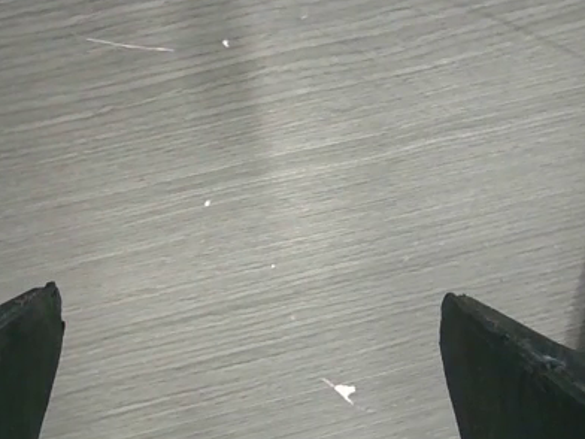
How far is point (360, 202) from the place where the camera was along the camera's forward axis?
31.7 cm

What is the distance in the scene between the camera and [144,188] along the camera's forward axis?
11.61 inches

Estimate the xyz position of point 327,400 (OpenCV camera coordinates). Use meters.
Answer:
(0.018, 0.097, 0.346)

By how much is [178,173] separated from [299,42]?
0.264ft

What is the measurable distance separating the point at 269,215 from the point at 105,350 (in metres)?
0.10

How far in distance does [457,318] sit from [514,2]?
0.21 metres

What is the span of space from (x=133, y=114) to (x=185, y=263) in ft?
0.25

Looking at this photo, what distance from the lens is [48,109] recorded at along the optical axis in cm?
27.7

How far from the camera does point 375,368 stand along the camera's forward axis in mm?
345

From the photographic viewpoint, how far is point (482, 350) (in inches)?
4.81

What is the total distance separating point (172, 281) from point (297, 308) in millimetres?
65

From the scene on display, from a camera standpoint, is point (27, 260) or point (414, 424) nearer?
point (27, 260)

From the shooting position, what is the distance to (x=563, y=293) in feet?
1.16

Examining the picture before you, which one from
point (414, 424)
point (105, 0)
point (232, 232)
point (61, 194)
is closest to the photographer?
point (105, 0)

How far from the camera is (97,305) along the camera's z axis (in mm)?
307

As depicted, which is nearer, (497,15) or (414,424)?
(497,15)

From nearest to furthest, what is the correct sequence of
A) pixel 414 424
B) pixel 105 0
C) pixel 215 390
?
1. pixel 105 0
2. pixel 215 390
3. pixel 414 424

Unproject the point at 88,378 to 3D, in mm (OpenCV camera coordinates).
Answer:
(-103, 80, 317)

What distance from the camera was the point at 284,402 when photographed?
342mm

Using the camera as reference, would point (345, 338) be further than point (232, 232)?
Yes

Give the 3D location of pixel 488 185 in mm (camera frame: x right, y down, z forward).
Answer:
(97, -17, 327)

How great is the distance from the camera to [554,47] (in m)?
0.31

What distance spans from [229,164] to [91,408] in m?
0.14
